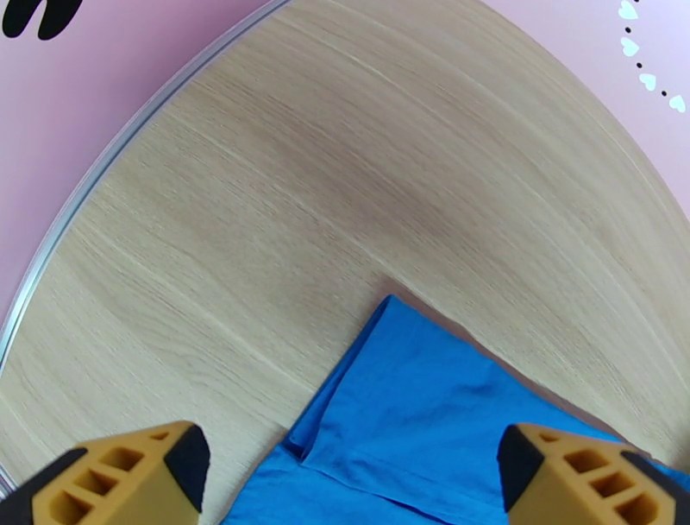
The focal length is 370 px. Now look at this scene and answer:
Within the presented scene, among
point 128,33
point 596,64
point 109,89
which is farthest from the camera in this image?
point 596,64

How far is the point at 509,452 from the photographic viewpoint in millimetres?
86

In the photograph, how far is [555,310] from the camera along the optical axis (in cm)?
25.5

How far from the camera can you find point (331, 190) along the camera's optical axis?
24.0 centimetres

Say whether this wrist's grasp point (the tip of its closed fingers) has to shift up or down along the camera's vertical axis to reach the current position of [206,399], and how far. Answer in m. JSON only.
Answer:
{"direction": "down", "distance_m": 0.033}

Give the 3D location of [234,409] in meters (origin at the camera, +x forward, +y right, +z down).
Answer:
(0.207, -0.073, 0.088)

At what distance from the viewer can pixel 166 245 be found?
21.7 centimetres

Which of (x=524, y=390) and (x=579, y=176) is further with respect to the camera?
(x=579, y=176)

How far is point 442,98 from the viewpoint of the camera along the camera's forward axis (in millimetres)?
268

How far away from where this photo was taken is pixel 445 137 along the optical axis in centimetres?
26.2

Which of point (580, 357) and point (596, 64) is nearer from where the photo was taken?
point (580, 357)

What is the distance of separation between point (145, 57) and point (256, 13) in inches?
5.15

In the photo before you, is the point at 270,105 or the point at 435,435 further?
the point at 270,105

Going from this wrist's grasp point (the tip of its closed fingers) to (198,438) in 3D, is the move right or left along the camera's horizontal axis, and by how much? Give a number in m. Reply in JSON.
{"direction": "left", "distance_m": 0.046}

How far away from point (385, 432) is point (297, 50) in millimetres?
295

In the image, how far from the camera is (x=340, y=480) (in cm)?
20.7

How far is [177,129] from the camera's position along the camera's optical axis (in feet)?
0.754

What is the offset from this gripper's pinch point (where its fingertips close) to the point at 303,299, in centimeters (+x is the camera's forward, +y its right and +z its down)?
(13.6, -3.1, -3.0)

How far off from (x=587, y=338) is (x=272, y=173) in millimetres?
287

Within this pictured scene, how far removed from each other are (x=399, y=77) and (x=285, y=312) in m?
0.206

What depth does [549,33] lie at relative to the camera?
0.288 metres

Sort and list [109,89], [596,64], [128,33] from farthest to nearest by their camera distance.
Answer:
[596,64]
[109,89]
[128,33]

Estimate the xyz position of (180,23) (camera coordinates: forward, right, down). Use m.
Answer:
(0.232, -0.149, -0.217)

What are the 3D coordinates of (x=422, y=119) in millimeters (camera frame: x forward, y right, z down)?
(261, 56, -117)

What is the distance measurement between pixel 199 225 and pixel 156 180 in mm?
51

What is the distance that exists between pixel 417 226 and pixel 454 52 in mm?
184

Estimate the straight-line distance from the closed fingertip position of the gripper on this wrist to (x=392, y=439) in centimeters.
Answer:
14.5
